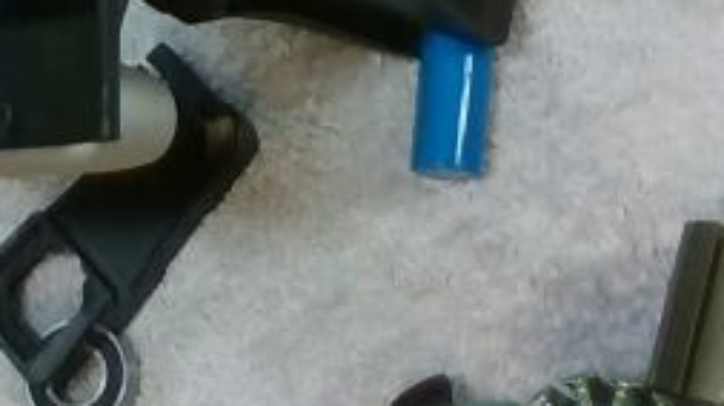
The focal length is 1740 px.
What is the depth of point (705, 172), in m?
0.43
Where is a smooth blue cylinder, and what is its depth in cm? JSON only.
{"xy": [456, 98], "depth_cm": 44.7}
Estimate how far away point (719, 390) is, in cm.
38.8
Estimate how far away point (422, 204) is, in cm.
45.8
